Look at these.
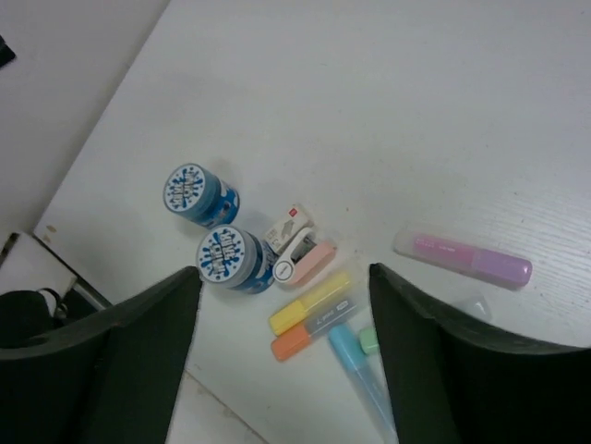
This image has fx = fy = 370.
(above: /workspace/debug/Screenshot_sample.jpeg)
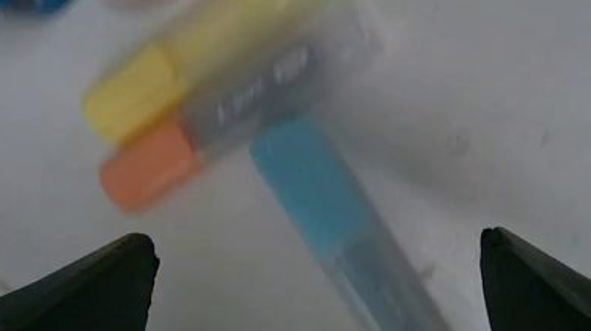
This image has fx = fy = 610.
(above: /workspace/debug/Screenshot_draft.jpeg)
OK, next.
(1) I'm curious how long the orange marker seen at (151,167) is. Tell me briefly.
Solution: About 10.8 cm.
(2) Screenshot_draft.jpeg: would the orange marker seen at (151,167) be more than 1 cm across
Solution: Yes
